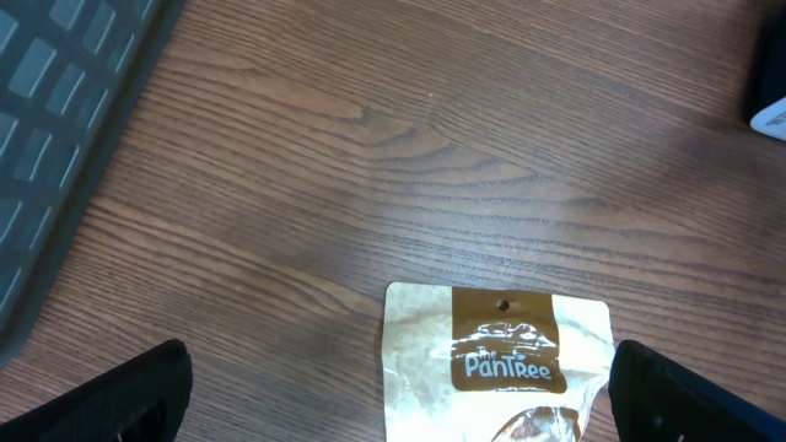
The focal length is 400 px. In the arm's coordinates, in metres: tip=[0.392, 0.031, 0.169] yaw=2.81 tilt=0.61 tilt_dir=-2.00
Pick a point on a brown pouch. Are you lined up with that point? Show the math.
Brown pouch: pixel (498, 356)
Where the gripper would land if it went straight down: (373, 310)
Error right in the image ≈ 0.078 m
Error up in the image ≈ -0.026 m
Image right, in the arm's axes = (cos(yaw), sin(yaw)) = (cos(2.81), sin(2.81)) = (-0.946, 0.326)
Image up, in the arm's axes = (-sin(yaw), cos(yaw)) = (-0.326, -0.946)
Move = error right · image right + error up · image up = 0.078 · (-0.946, 0.326) + (-0.026) · (-0.326, -0.946) = (-0.065, 0.050) m
Target = tip + move = (0.392, 0.031) + (-0.065, 0.050) = (0.327, 0.081) m
Distance to move = √((-0.065)² + 0.050²) = 0.082 m
Lined up (within 0.02 m)? 0.082 ≥ 0.02, so no
